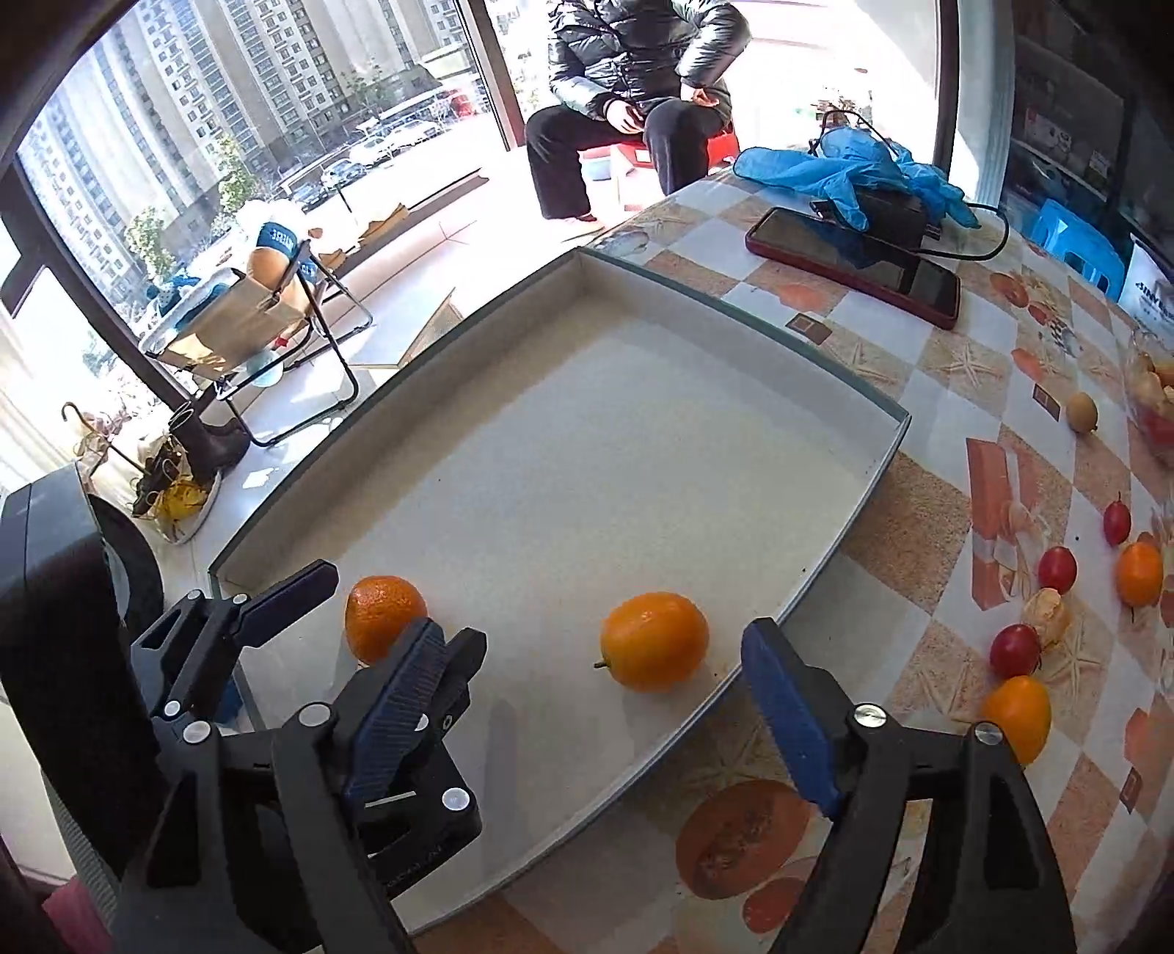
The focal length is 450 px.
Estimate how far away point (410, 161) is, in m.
1.438
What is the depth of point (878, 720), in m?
0.066
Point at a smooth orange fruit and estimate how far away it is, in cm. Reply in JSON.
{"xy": [654, 641], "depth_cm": 13.3}
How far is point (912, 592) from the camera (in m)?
0.149
